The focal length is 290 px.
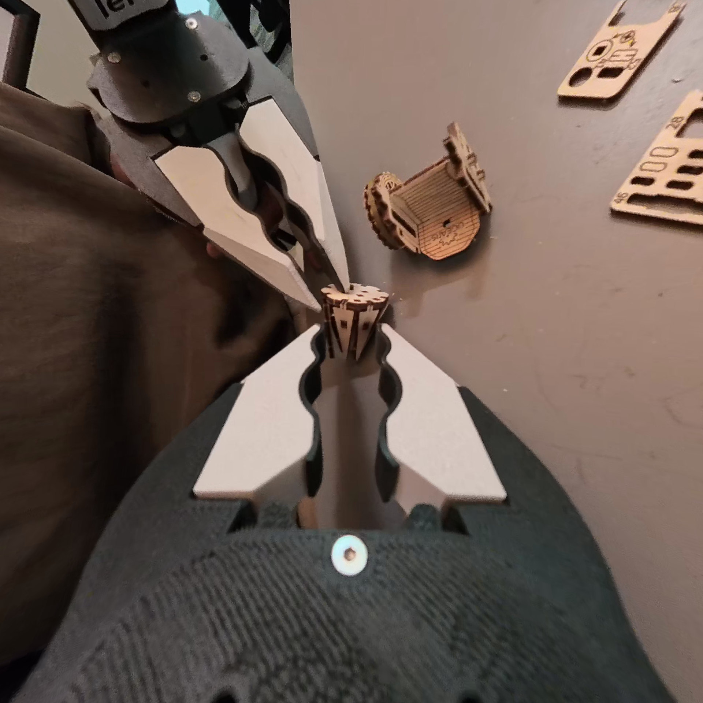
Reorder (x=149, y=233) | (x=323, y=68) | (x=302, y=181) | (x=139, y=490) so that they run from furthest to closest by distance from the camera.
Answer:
(x=149, y=233)
(x=323, y=68)
(x=302, y=181)
(x=139, y=490)

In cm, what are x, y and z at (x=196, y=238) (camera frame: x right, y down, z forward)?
(-15.5, -11.2, 29.4)

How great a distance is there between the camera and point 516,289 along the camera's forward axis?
0.12m

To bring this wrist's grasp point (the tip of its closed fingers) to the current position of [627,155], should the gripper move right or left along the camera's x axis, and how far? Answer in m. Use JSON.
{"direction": "right", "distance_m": 0.094}

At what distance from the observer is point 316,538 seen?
0.171ft

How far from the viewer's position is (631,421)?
90 mm

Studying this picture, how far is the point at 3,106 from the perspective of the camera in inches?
9.73

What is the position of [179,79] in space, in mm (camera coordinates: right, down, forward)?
(-82, -129, 140)

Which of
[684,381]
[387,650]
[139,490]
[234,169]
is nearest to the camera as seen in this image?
[387,650]

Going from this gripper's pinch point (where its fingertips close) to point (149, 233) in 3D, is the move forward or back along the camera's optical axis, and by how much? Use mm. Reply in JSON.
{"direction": "forward", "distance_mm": 129}

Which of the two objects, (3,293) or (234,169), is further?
(3,293)

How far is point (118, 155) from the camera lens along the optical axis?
13.7 cm

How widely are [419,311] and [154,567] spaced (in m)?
0.13

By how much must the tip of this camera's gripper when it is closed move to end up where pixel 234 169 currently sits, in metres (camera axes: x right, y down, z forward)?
(-0.066, -0.089, 0.015)

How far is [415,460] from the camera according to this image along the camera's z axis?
70 mm

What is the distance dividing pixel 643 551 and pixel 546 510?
54mm

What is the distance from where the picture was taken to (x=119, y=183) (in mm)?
273

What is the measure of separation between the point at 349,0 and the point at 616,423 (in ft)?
1.10

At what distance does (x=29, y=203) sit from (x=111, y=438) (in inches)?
7.69

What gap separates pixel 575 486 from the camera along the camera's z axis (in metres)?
0.10

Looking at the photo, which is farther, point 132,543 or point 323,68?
point 323,68

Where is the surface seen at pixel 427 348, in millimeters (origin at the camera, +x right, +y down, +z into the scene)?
(35, -2, 138)

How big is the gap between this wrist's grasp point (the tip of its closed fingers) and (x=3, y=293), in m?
0.24

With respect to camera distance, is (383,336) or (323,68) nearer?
(383,336)

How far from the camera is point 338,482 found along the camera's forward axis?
16.0cm

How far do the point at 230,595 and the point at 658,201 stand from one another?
151 mm

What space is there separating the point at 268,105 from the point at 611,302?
17.2 cm
